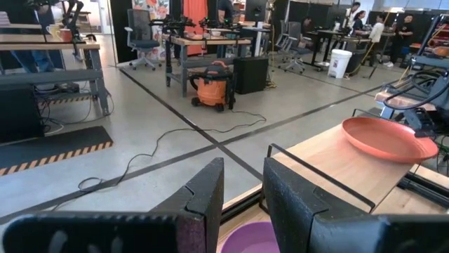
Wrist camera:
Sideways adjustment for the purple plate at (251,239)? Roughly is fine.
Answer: Approximately 4 cm to the right.
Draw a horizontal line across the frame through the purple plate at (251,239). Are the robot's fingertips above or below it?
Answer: The robot's fingertips appear above the purple plate at (251,239) in the frame.
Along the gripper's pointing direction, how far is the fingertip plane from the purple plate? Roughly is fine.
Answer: Approximately 26 cm.
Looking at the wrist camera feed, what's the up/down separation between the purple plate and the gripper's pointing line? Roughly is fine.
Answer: 31 cm down.
